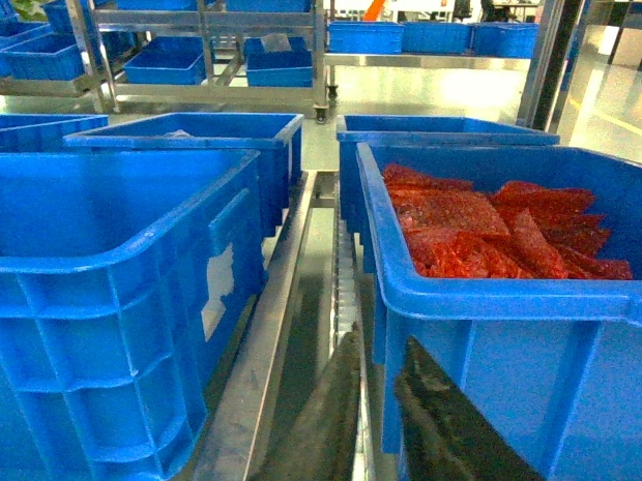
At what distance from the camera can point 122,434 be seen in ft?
0.835

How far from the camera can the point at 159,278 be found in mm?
245

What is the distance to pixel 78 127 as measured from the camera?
38.68 inches

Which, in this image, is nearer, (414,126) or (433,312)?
(433,312)

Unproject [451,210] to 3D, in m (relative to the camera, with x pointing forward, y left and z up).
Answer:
(0.541, -0.172, 0.039)

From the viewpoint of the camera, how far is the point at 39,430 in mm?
248

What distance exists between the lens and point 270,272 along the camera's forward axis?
1.829 ft

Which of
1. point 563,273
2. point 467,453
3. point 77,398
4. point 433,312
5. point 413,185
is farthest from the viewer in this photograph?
point 413,185

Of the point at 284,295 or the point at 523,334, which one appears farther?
the point at 284,295

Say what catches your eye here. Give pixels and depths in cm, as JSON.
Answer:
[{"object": "box", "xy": [105, 283], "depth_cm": 21.0}, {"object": "metal rail", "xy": [269, 343], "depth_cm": 40.4}]

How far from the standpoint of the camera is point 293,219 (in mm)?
755

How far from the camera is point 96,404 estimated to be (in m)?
0.244

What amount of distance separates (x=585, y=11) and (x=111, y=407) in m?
0.980

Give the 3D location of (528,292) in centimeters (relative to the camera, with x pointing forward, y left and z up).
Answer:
(19.6, -10.0, -2.5)

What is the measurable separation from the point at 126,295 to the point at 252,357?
0.614ft

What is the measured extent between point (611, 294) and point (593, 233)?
0.405 m

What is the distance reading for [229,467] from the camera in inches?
10.80

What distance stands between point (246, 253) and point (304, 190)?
51.1 centimetres
